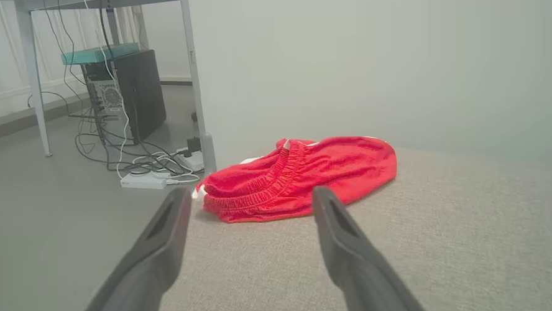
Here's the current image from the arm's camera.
The camera sees pixel (x=419, y=132) at a depth of 31.5 inches.
A straight line from pixel (x=63, y=229) to pixel (x=419, y=132) would be 45.5 inches long.
From pixel (x=162, y=32) to pixel (x=455, y=63) it is 122.2 inches.
Of pixel (x=398, y=66) and pixel (x=162, y=32), the one nearer the lens is pixel (x=398, y=66).
The photo places pixel (x=63, y=229) at a depth of 39.0 inches.
Pixel (x=25, y=41) has a depth from the camera of 53.4 inches.
